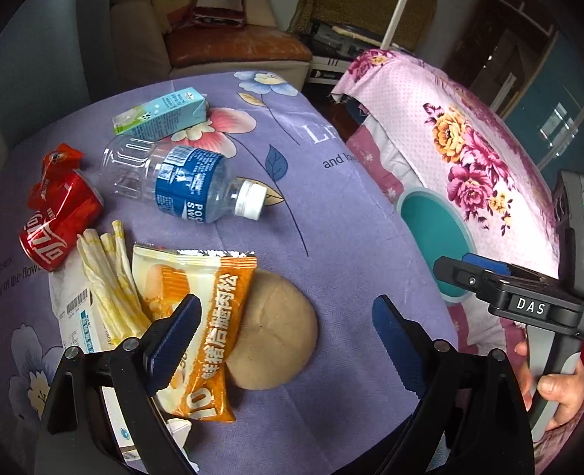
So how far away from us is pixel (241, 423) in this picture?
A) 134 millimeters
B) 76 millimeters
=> A
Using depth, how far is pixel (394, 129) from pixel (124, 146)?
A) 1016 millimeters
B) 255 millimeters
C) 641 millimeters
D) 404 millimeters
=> C
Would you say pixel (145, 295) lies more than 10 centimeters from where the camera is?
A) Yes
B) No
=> A
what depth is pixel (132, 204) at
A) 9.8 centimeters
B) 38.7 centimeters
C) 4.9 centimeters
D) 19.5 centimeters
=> D
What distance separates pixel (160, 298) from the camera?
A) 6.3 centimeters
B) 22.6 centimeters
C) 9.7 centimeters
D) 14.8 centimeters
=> D
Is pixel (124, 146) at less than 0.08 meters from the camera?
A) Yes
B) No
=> B
